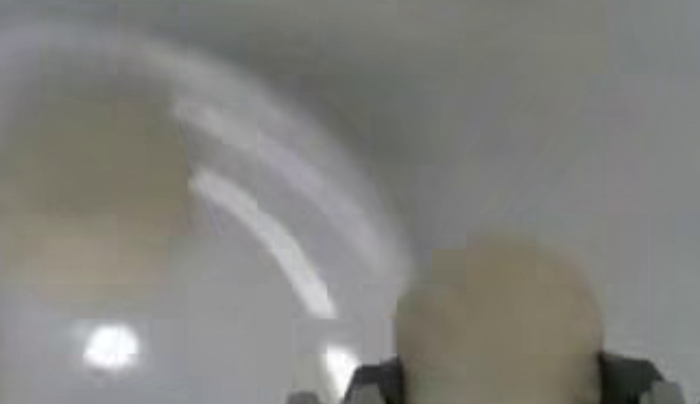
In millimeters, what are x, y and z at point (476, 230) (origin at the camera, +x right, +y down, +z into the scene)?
(67, 15, 371)

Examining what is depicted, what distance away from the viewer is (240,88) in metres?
0.33

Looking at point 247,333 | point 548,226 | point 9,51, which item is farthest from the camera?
point 548,226

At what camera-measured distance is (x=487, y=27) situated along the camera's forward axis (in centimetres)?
37.4

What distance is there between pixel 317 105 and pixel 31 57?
0.396 ft

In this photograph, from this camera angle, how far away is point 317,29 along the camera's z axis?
0.36m

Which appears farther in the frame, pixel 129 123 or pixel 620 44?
pixel 620 44

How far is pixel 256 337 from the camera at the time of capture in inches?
13.60

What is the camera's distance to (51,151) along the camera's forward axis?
12.86 inches

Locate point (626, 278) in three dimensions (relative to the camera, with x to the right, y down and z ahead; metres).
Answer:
(0.156, 0.043, 0.386)

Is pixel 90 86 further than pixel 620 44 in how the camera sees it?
No

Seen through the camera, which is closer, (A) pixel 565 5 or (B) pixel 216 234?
(B) pixel 216 234

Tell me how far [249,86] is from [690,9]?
0.26 m

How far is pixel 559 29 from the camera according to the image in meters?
0.38

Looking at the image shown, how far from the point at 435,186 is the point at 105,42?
163 millimetres

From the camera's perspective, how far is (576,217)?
1.253 feet

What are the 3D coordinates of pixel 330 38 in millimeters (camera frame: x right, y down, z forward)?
(-8, -80, 361)

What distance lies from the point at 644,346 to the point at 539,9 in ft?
0.65

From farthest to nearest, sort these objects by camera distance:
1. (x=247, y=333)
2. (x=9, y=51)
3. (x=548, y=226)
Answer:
(x=548, y=226), (x=247, y=333), (x=9, y=51)

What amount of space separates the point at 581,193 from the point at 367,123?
0.12 metres

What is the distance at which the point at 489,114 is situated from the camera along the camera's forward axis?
0.37 meters

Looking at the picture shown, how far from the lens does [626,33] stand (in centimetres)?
38.8

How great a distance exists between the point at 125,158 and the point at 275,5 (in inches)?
3.95
